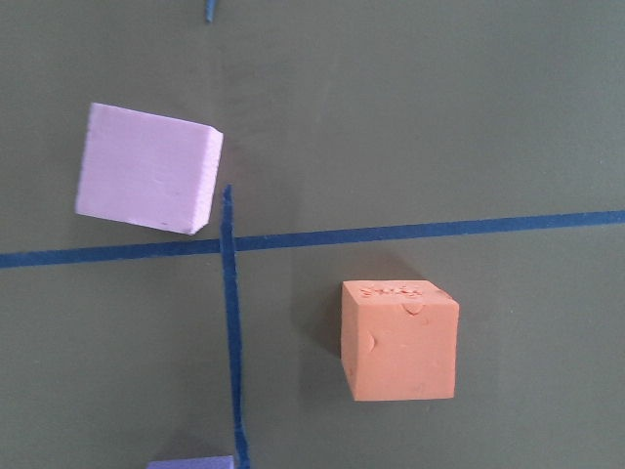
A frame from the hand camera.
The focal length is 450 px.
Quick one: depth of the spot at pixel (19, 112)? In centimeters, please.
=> 28.6 cm.
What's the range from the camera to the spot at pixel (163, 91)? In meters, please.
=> 0.292 m.
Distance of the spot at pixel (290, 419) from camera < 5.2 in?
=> No.
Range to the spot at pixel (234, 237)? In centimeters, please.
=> 31.0 cm.
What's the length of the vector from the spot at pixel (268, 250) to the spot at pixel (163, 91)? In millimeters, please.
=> 124 mm.
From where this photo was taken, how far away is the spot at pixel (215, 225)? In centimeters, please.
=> 30.7 cm.
